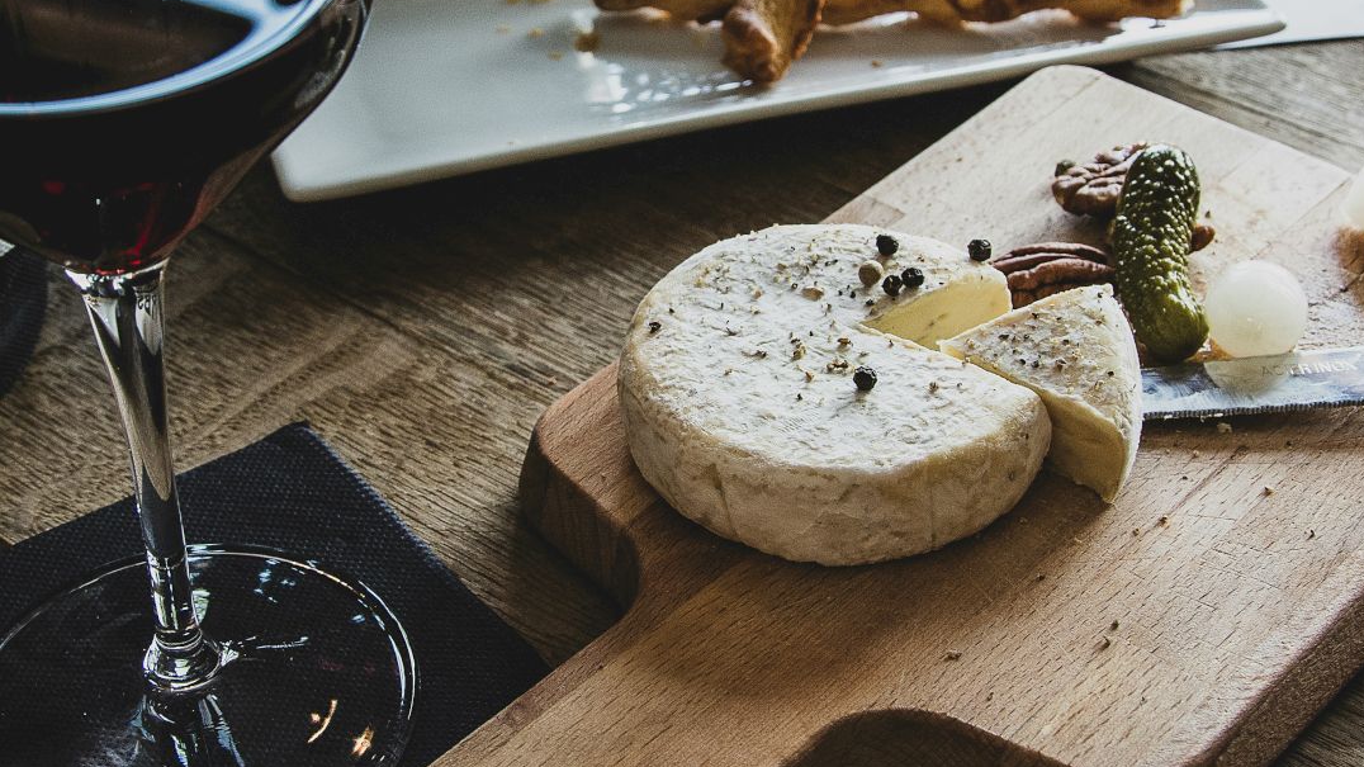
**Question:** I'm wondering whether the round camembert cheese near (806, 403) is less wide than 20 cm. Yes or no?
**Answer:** Yes.

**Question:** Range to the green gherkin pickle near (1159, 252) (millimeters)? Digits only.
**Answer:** 602

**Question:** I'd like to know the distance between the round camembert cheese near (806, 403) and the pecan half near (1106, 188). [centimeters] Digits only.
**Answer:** 12.9

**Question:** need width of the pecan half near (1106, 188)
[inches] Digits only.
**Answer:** 0.8

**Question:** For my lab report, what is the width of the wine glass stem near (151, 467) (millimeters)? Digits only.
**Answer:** 8

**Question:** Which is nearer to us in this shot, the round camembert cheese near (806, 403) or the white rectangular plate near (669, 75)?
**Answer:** round camembert cheese

